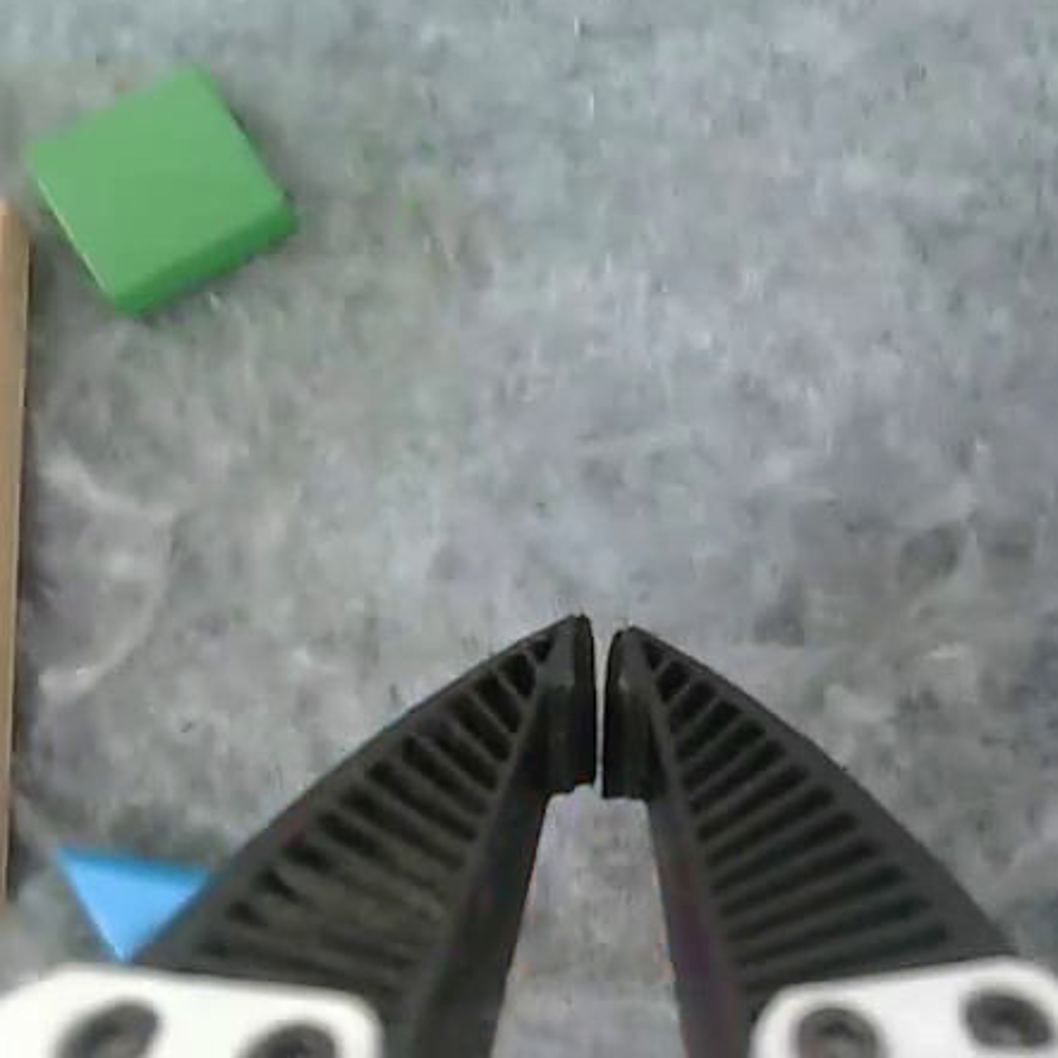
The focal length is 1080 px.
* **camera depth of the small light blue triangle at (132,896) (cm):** 16.8
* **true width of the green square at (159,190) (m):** 0.035
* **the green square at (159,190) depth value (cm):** 19.5
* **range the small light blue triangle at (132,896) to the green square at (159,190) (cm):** 11.9
